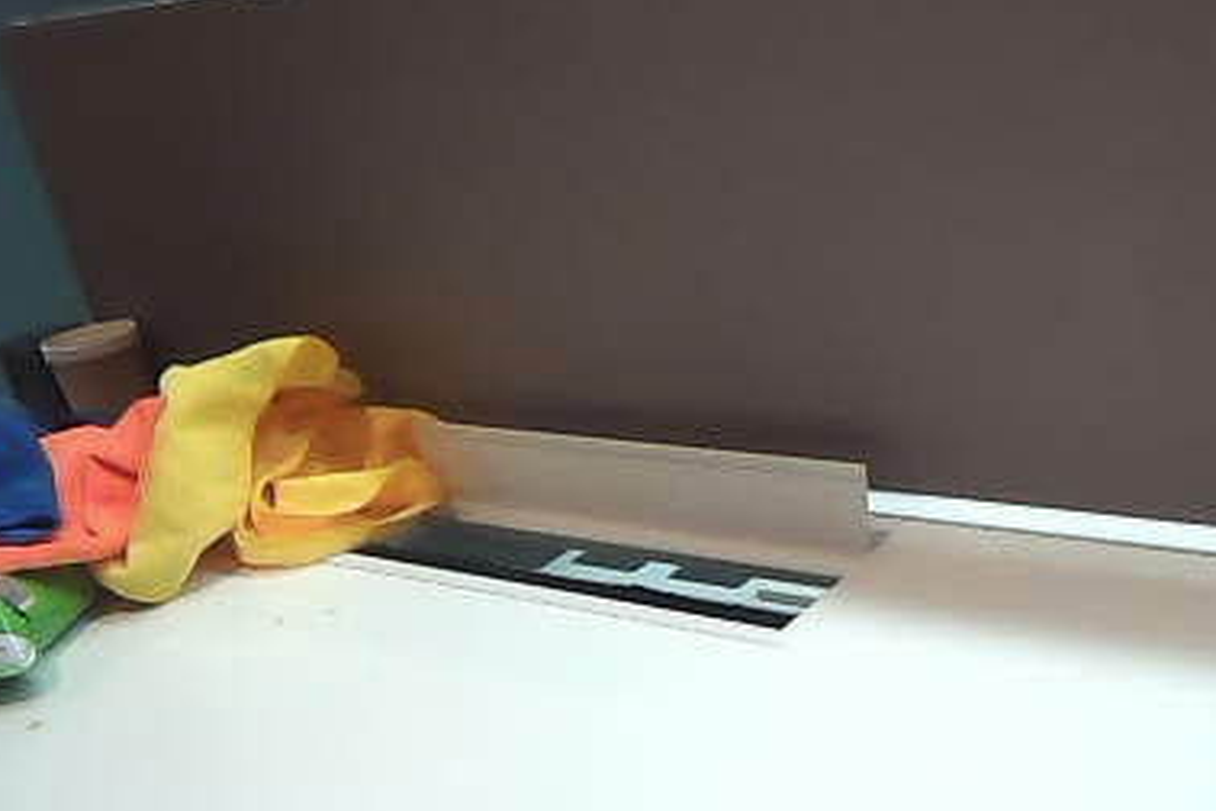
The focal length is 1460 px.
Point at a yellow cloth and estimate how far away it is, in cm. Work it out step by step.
Pixel: (268, 455)
Edges: (143, 489), (419, 415)
Span in the image = √((419 − 143)² + (489 − 415)²) = 286 px
Real span ≈ 18.9 cm
Distance = focal length × real span / span in the image = 1460 × 18.9 / 286 = 96.5 cm
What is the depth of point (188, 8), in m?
0.983
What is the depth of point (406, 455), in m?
1.025
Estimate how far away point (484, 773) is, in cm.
68.7
